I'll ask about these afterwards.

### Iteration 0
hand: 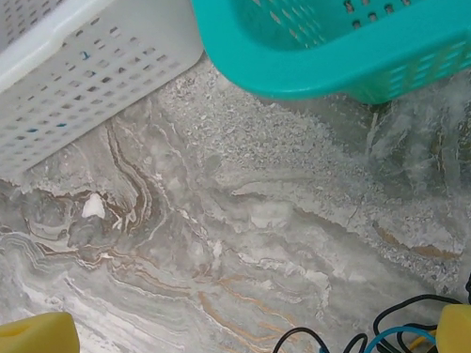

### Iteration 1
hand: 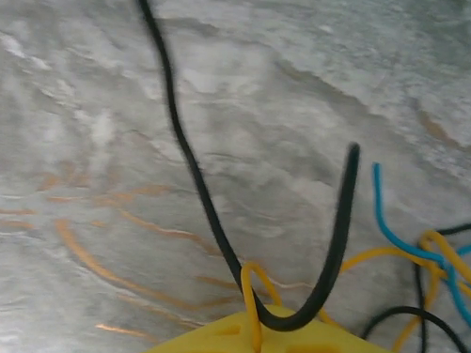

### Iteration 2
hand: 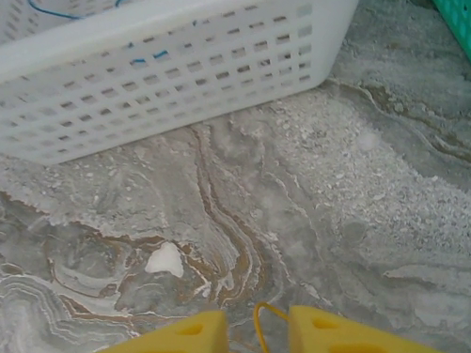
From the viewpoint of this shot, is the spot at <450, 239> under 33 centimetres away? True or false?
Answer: True.
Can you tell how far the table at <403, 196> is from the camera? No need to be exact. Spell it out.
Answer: Eighteen centimetres.
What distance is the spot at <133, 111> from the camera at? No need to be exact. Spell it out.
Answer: Nineteen centimetres.
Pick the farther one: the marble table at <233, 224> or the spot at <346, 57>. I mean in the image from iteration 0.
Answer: The marble table at <233, 224>.
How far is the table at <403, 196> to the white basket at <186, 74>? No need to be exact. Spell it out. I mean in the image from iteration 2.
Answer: Twelve centimetres.
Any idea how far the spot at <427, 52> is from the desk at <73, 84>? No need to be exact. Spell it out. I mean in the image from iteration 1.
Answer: Ten centimetres.
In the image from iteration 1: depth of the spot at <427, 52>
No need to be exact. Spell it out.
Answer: Ten centimetres.
